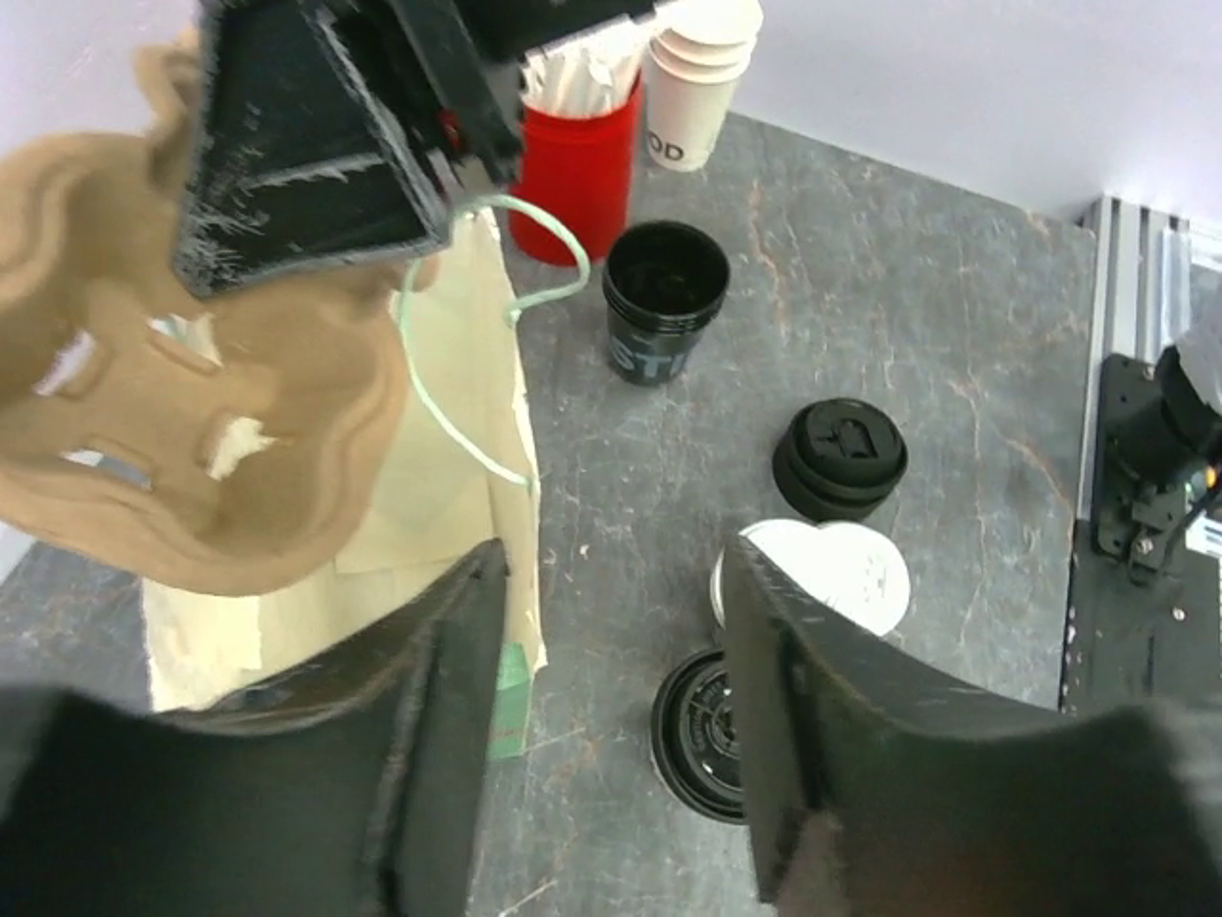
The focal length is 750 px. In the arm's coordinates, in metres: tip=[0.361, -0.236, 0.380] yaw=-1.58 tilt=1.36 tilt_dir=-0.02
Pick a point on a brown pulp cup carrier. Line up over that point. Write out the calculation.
Brown pulp cup carrier: at (308, 348)
Spot straight below the gripper: (593, 757)
Error right in the picture ~ -0.088 m
Error up in the picture ~ 0.079 m
Picture right, in the arm's axes = (cos(yaw), sin(yaw)) = (cos(-1.58), sin(-1.58)) = (-0.009, -1.000)
Picture up, in the arm's axes = (-sin(yaw), cos(yaw)) = (1.000, -0.009)
Move = error right * picture right + error up * picture up = -0.088 * (-0.009, -1.000) + 0.079 * (1.000, -0.009) = (0.080, 0.087) m
Goal = tip + move = (0.361, -0.236) + (0.080, 0.087) = (0.441, -0.149) m
Distance to move = sqrt(0.080**2 + 0.087**2) = 0.118 m
Lined up to begin with (within 0.02 m)? 0.118 >= 0.02, so no
